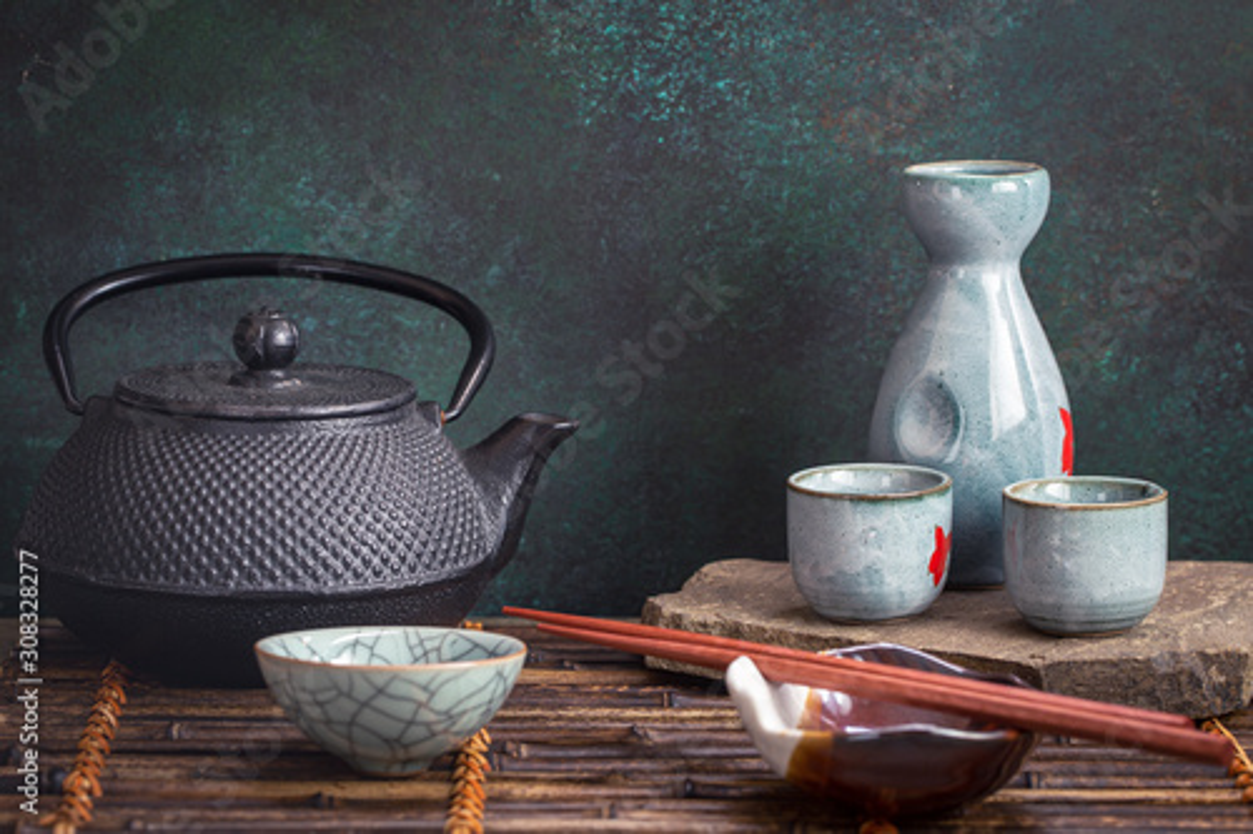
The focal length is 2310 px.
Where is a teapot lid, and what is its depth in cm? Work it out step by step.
Location: (264, 381)
Edges: (119, 381), (412, 384)
Apparent size = √((412 - 119)² + (384 - 381)²) = 293 px
True size ≈ 9.4 cm
Depth = focal length · true size / apparent size = 2310 · 9.4 / 293 = 74.1 cm
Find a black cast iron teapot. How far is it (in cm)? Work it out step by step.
Location: (269, 487)
Edges: (23, 522), (575, 427)
Apparent size = √((575 - 23)² + (522 - 427)²) = 560 px
True size ≈ 17.4 cm
Depth = focal length · true size / apparent size = 2310 · 17.4 / 560 = 71.8 cm
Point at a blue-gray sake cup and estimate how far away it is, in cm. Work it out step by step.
Location: (1083, 552)
Edges: (1006, 562), (1166, 544)
Apparent size = √((1166 - 1006)² + (562 - 544)²) = 161 px
True size ≈ 5.0 cm
Depth = focal length · true size / apparent size = 2310 · 5.0 / 161 = 71.7 cm
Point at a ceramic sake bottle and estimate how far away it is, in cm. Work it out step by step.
Location: (976, 354)
Edges: (971, 164), (976, 584)
Apparent size = √((976 - 971)² + (584 - 164)²) = 420 px
True size ≈ 14.3 cm
Depth = focal length · true size / apparent size = 2310 · 14.3 / 420 = 78.7 cm
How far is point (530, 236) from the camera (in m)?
0.86
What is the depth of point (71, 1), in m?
0.82
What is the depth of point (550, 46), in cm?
84.6
